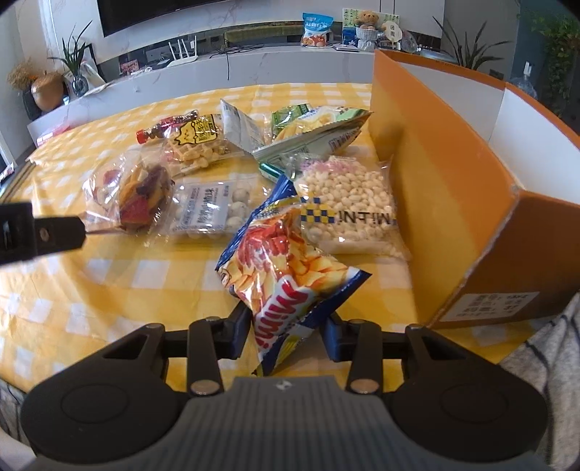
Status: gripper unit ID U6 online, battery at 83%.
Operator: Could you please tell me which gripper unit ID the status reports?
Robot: Unit ID U6.
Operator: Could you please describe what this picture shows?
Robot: A black gripper holds a crumpled, colourful snack bag above a table with a yellow checked cloth, with several other packaged items behind it and a large open orange-brown box on the right.
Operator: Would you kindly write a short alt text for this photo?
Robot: A robotic gripper holding a shiny snack packet over a checked tablecloth.
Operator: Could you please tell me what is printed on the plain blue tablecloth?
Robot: The tablecloth isn't plain blue; it has a yellow and white checked pattern.
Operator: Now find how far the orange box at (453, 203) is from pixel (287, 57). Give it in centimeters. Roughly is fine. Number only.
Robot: 160
